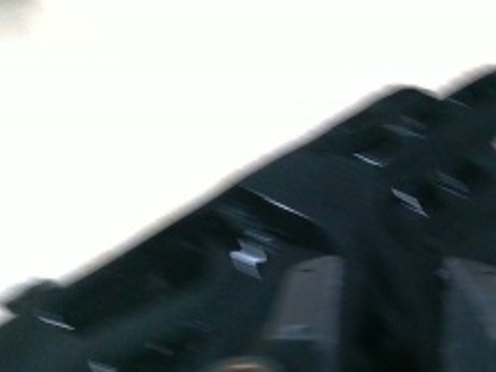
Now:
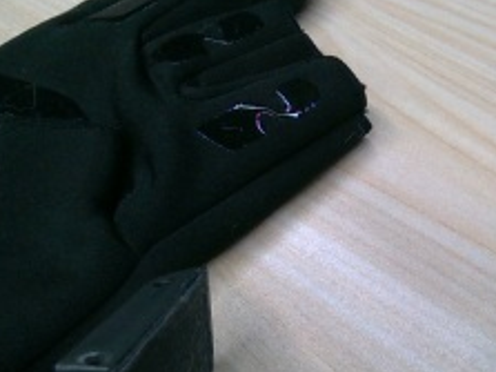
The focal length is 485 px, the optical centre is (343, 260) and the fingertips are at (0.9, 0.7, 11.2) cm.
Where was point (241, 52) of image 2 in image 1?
[473, 206]
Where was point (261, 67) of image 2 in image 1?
[491, 222]
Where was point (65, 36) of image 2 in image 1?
[321, 169]
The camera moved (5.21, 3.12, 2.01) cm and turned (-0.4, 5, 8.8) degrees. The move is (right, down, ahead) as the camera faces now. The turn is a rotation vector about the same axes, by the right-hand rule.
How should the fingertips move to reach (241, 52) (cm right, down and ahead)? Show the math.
Same point in image 1: (473, 206)
Lens distortion: small
Without the rotation = (473, 206) rotated by (0.4, -5, -8.8) degrees = (419, 188)
Shift in x = 419 - 241 = 178 px
Pixels from centre = 419 - 343 = 76 px
Depth = (focal length * move right - pixels from centre * move ahead) / shift = (485 * 5.21 - 76 * 2.01) / 178 = (2526.85 - 152.76) / 178 = 2374.09 / 178 = 13.3 cm
Right of the camera = (x - centre x) * depth / focal length = (241 - 343) * 13.3 / 485 = -2.8 cm
Down from the camera = (y - centre y) * depth / focal length = (52 - 260) * 13.3 / 485 = -5.7 cm
Offset = (right, down, depth) - fingertips = (-2.8, -5.7, 13.3) - (0.9, 0.7, 11.2) = (-3.7, -6.4, 2.1) cm
Would closing now pinch that exact spot? no
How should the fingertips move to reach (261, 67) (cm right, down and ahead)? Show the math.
Same point in image 1: (491, 222)
Lens distortion: small
Without the rotation = (491, 222) rotated by (0.4, -5, -8.8) degrees = (438, 201)
Shift in x = 438 - 261 = 177 px
Pixels from centre = 438 - 343 = 95 px
Depth = (focal length * move right - pixels from centre * move ahead) / shift = (485 * 5.21 - 95 * 2.01) / 177 = (2526.85 - 190.95) / 177 = 2335.9 / 177 = 13.2 cm
Right of the camera = (x - centre x) * depth / focal length = (261 - 343) * 13.2 / 485 = -2.2 cm
Down from the camera = (y - centre y) * depth / focal length = (67 - 260) * 13.2 / 485 = -5.3 cm
Offset = (right, down, depth) - fingertips = (-2.2, -5.3, 13.2) - (0.9, 0.7, 11.2) = (-3.1, -6.0, 2.0) cm
Would closing now pinch that exact spot? no
